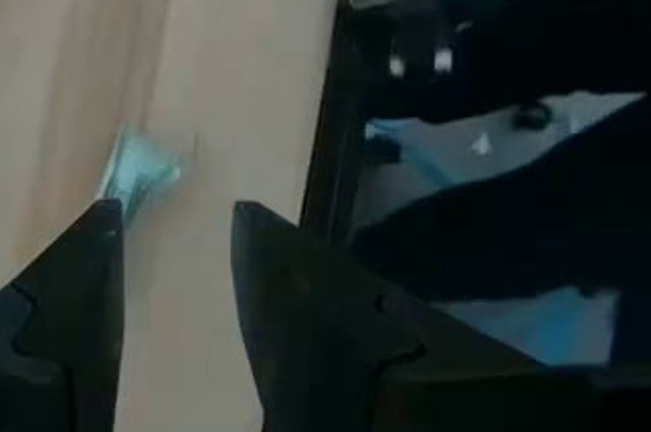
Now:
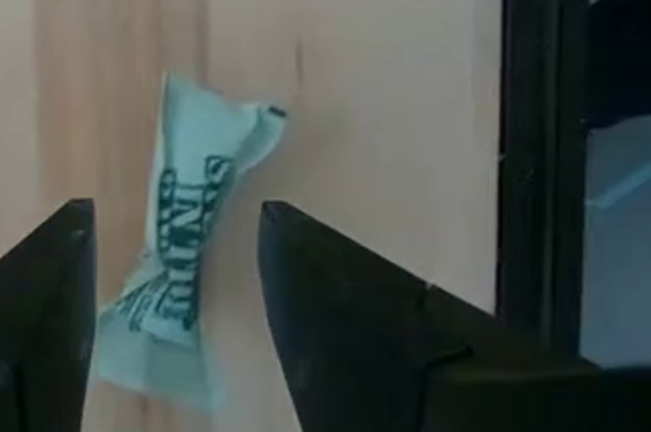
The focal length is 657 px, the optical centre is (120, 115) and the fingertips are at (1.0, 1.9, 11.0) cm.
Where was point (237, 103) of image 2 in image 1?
[160, 148]
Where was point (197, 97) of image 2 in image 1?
[138, 140]
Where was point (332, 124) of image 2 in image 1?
[209, 177]
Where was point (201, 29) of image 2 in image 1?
[147, 104]
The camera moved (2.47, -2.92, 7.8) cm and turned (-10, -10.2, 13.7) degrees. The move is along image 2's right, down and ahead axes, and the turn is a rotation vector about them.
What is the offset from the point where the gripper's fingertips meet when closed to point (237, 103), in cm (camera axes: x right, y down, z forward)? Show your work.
In image 1: (160, 148)
Lens distortion: small
Without the rotation = (160, 148) rotated by (10, 10.2, -13.7) degrees = (273, 8)
Shift in y = 8 - 103 = -95 px
Pixels from centre = 8 - 115 = -107 px
Depth = (focal length * move down - pixels from centre * move ahead) / shift = (657 * (-2.92) - (-107) * 7.8) / (-95) = (-1918.44 - (-834.6)) / (-95) = -1083.84 / (-95) = 11.4 cm
Right of the camera = (x - centre x) * depth / focal length = (237 - 120) * 11.4 / 657 = 2.0 cm
Down from the camera = (y - centre y) * depth / focal length = (103 - 115) * 11.4 / 657 = -0.2 cm
From the fingertips = (right, down, depth) - fingertips = (2.0, -0.2, 11.4) - (1.0, 1.9, 11.0) = (1.0, -2.1, 0.4) cm
Between the fingers? no
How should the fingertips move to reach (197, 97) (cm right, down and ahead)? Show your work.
In image 1: (138, 140)
Lens distortion: small
Without the rotation = (138, 140) rotated by (10, 10.2, -13.7) degrees = (248, 5)
Shift in y = 5 - 97 = -92 px
Pixels from centre = 5 - 115 = -110 px
Depth = (focal length * move down - pixels from centre * move ahead) / shift = (657 * (-2.92) - (-110) * 7.8) / (-92) = (-1918.44 - (-858)) / (-92) = -1060.44 / (-92) = 11.5 cm
Right of the camera = (x - centre x) * depth / focal length = (197 - 120) * 11.5 / 657 = 1.3 cm
Down from the camera = (y - centre y) * depth / focal length = (97 - 115) * 11.5 / 657 = -0.3 cm
From the fingertips = (right, down, depth) - fingertips = (1.3, -0.3, 11.5) - (1.0, 1.9, 11.0) = (0.3, -2.2, 0.5) cm
Between the fingers? no
